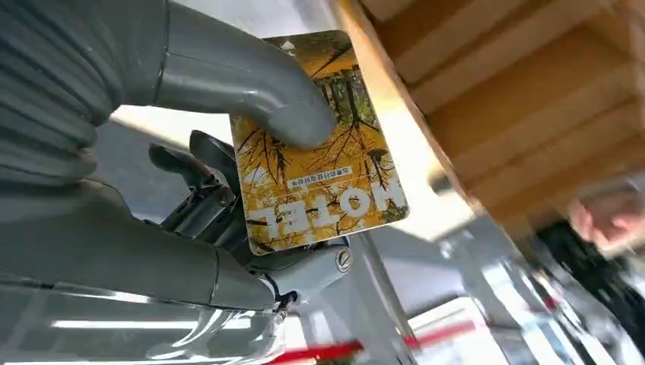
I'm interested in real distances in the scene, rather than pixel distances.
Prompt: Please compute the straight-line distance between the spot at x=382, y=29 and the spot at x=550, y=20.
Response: 8.2 cm.

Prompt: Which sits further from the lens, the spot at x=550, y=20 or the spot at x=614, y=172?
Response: The spot at x=614, y=172.

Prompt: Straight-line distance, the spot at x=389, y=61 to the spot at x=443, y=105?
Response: 6.2 cm.

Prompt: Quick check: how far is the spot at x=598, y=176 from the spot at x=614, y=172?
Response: 0.7 cm.

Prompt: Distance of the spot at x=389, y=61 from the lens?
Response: 15.3 cm.

